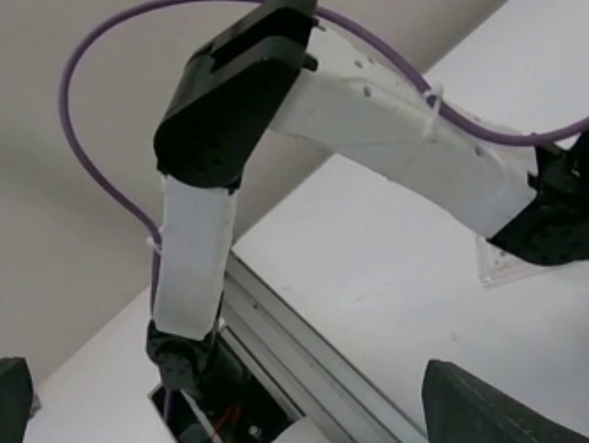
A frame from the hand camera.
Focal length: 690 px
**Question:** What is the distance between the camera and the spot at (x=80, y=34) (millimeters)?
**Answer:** I'd estimate 835mm.

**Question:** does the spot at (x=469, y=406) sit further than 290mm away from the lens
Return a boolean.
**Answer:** False

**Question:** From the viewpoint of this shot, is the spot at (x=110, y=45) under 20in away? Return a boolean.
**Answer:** False

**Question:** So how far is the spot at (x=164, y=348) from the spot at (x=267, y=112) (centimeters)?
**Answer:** They're about 30.2cm apart.

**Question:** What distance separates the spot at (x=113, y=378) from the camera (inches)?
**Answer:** Roughly 35.0in.

